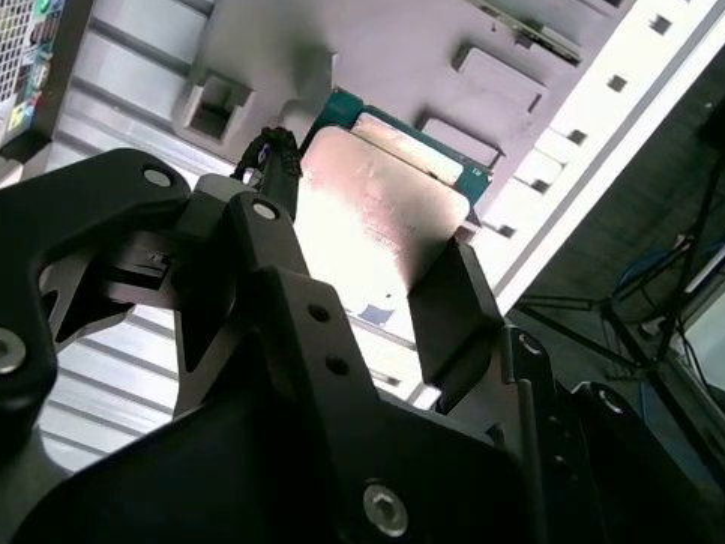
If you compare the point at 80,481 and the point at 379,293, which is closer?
the point at 80,481

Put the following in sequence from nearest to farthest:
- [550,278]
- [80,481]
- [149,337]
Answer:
[80,481] < [149,337] < [550,278]

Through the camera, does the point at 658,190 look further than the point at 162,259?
Yes

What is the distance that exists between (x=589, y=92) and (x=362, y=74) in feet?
0.476

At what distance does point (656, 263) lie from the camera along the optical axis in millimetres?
1305

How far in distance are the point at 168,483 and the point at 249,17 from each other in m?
0.332

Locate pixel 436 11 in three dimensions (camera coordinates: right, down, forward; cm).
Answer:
(4.3, -15.2, 34.5)

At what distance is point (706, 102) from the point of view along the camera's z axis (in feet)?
4.065

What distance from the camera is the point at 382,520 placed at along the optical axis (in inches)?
2.55

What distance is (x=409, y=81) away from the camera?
1.199 feet

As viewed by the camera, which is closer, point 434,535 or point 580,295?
point 434,535

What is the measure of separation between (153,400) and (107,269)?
435 millimetres

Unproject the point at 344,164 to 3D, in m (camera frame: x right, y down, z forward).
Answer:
(-0.004, -0.026, 0.142)

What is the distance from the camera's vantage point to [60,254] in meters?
0.081

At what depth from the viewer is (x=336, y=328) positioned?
8.8 centimetres

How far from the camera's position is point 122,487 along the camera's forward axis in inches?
2.35

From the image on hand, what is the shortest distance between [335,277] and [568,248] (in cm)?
134.1

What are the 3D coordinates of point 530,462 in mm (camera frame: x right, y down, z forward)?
(24, 27, 88)

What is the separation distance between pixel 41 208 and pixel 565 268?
145.0 cm

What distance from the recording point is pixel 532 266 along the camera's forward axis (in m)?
0.449

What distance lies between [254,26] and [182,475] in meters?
0.330

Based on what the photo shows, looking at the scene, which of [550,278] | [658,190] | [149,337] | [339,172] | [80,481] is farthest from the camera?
[550,278]

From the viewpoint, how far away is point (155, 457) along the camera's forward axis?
6.5 centimetres
